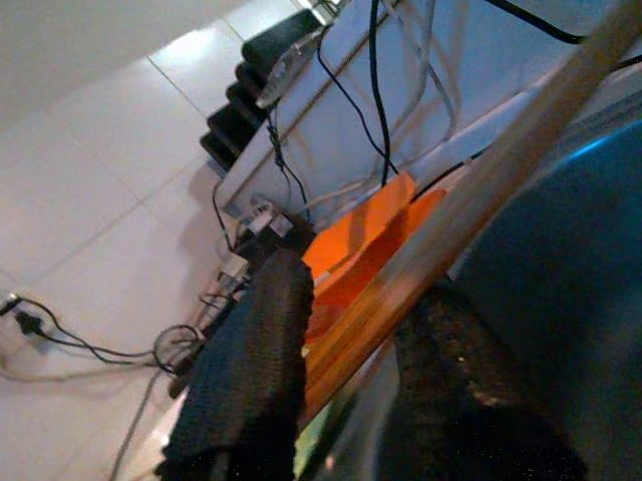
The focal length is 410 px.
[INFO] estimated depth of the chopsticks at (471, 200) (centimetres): 8
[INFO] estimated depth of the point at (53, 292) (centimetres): 75
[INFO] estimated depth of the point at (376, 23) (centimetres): 40
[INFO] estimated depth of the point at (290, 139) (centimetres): 66
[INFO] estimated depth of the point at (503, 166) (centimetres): 9
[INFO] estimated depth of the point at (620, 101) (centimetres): 32
